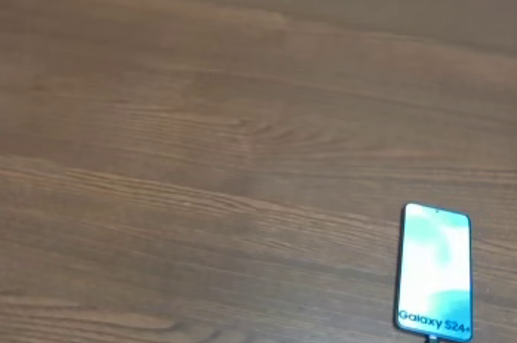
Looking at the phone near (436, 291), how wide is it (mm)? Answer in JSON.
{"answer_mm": 76}
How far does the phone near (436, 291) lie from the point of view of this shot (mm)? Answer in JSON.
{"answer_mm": 485}
